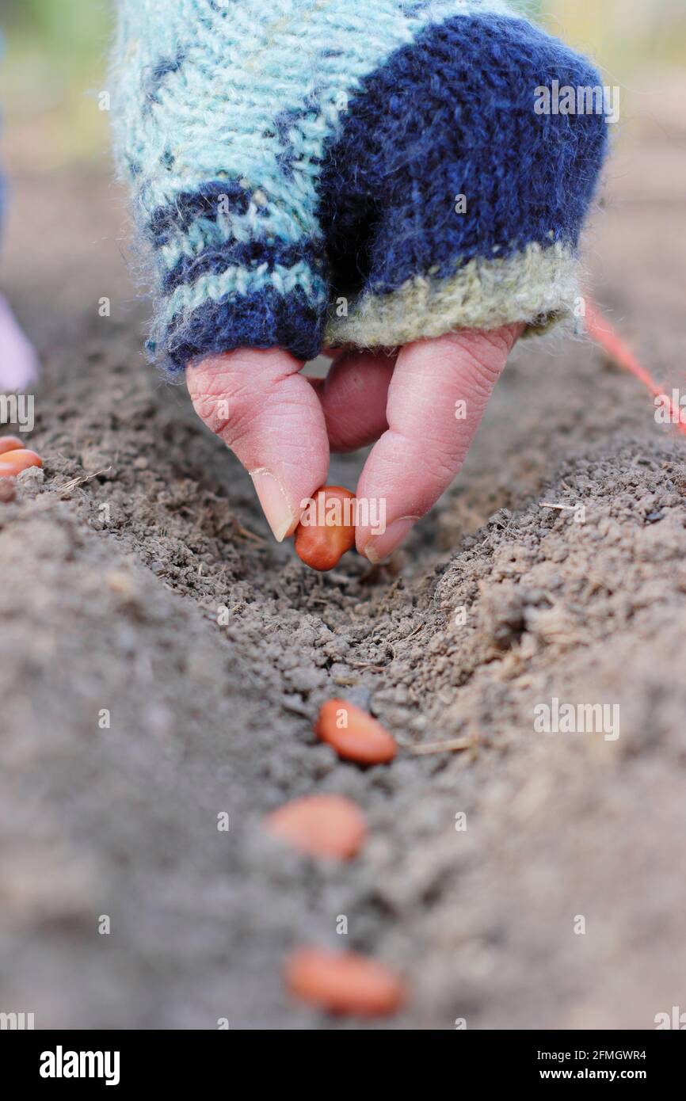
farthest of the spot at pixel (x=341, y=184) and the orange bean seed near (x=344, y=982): The spot at pixel (x=341, y=184).
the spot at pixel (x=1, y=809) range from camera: 7 inches.
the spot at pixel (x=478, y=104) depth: 9 inches.
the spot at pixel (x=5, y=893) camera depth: 6 inches.
